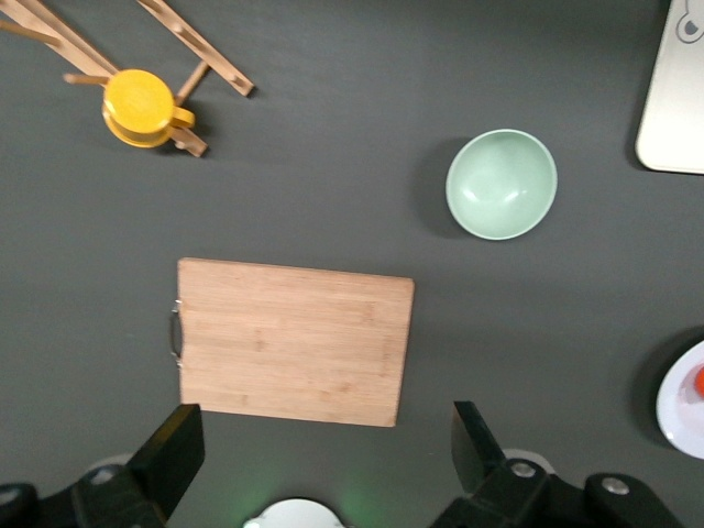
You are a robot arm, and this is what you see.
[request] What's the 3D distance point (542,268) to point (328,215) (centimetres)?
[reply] About 31.4 cm apart.
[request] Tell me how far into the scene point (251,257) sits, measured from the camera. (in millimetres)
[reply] That's 607 mm.
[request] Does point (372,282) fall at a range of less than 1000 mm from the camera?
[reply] Yes
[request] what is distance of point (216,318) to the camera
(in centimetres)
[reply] It's 61.9 cm away.
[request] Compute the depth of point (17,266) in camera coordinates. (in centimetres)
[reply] 61.3 cm or so.
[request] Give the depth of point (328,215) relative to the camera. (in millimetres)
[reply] About 591 mm from the camera.
